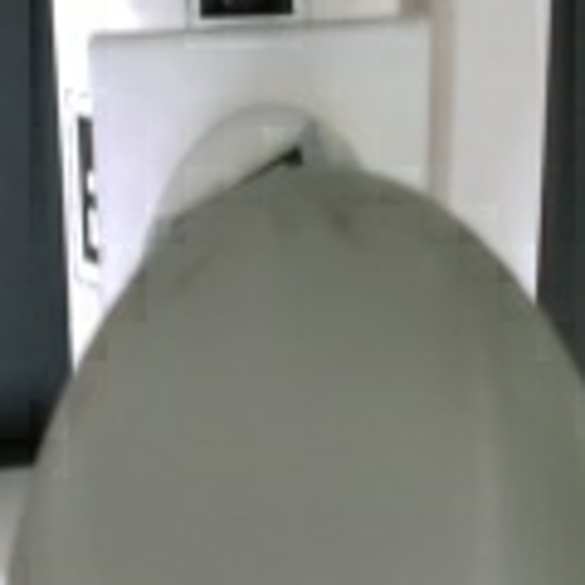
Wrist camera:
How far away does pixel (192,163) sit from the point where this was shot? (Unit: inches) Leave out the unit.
4.9
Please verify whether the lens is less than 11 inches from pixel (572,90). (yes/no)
yes
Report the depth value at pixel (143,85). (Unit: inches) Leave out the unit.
4.8
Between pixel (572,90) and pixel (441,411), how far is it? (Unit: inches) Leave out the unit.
5.8
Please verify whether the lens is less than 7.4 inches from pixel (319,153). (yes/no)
yes
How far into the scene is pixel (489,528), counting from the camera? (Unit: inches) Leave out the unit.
2.6
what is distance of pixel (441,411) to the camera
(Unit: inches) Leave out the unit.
2.7
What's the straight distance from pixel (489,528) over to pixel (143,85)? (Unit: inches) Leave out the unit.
2.9
